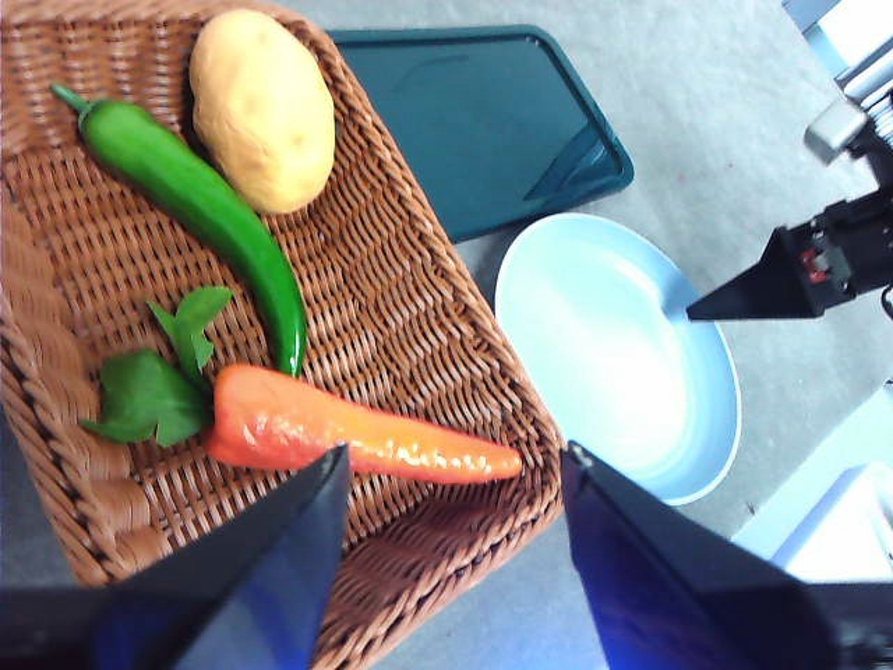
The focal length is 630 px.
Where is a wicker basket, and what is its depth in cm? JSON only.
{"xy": [408, 341], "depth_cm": 32.6}
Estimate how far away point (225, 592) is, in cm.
6.5
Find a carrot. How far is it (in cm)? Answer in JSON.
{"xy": [276, 422], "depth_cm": 25.4}
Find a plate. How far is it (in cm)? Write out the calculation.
Position in the image: (636, 380)
Endpoints: (544, 217), (707, 493)
Apparent size = sqrt((707 - 544)^2 + (493 - 217)^2) = 321 px
True size: about 20.5 cm
Distance from the camera = focal length * true size / apparent size = 630 * 20.5 / 321 = 40.2 cm
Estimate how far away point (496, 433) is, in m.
0.313
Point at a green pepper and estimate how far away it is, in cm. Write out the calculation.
Position in the image: (122, 133)
Endpoints: (100, 99), (306, 336)
Apparent size = sqrt((306 - 100)^2 + (336 - 99)^2) = 314 px
True size: about 13.8 cm
Distance from the camera = focal length * true size / apparent size = 630 * 13.8 / 314 = 27.7 cm
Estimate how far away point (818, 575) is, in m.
0.441
